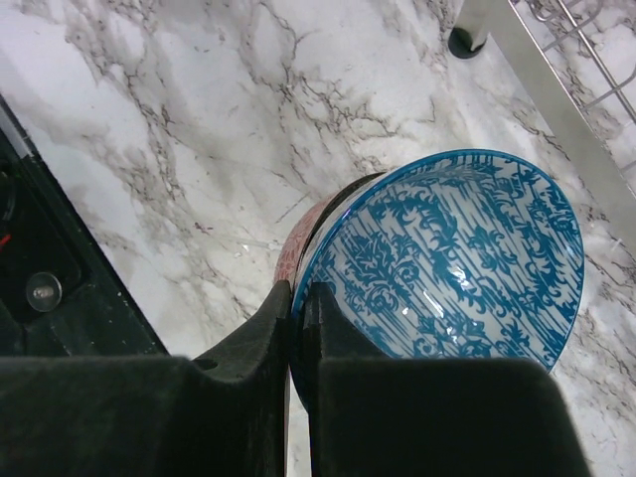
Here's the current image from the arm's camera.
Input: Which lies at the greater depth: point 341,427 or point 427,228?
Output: point 427,228
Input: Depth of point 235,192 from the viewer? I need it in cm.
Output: about 28.1 cm
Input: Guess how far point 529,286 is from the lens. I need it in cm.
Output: about 16.7 cm
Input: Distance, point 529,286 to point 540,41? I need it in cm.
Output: about 18.1 cm
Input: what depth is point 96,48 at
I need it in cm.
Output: about 29.7 cm
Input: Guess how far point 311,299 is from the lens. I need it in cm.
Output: about 12.1 cm
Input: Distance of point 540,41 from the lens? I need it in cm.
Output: about 25.2 cm
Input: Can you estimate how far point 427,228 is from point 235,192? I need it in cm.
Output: about 16.0 cm
